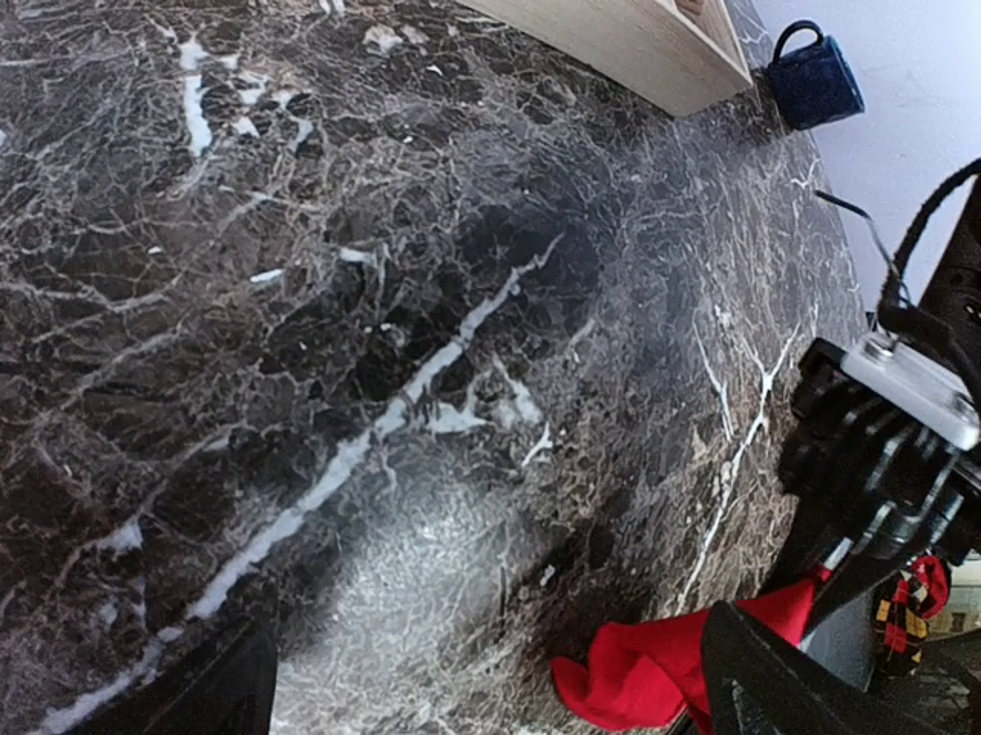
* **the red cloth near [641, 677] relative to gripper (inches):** right by 2.0, down by 2.5 and forward by 1.2
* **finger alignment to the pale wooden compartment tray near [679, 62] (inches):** right by 3.8 and up by 5.3
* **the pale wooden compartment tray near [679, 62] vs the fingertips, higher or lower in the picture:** higher
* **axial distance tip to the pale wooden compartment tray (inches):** 7.7
